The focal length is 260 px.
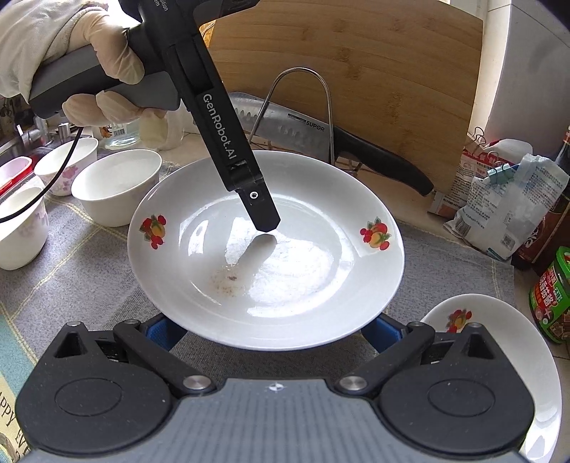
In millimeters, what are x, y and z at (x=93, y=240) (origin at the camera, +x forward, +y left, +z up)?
(236, 197, 4)

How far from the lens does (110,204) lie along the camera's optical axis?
0.212m

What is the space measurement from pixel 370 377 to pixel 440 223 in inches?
12.73

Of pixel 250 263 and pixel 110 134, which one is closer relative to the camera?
pixel 250 263

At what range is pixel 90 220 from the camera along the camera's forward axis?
0.258 metres

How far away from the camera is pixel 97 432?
32 mm

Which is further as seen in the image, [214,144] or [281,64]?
[281,64]

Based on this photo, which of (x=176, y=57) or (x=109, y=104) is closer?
(x=176, y=57)

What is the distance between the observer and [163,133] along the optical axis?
6.25 inches

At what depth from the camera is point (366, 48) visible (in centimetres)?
23.3

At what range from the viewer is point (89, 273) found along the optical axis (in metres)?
0.205

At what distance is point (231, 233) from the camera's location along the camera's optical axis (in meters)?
0.169

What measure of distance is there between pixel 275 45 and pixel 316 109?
106mm

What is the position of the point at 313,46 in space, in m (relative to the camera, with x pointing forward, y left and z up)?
(0.252, -0.045, 0.238)

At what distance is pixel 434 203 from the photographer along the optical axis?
30.8cm

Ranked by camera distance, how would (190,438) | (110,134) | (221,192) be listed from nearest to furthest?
(190,438) → (221,192) → (110,134)

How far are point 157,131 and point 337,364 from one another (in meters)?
0.201

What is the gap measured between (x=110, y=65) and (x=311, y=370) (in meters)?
0.232

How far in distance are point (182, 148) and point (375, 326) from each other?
0.410 m

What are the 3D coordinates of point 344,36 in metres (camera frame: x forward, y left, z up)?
(0.235, -0.080, 0.247)

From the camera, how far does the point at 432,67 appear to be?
21.5 cm

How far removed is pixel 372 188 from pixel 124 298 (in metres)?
0.328

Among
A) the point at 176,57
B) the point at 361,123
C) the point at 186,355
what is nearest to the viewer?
the point at 176,57
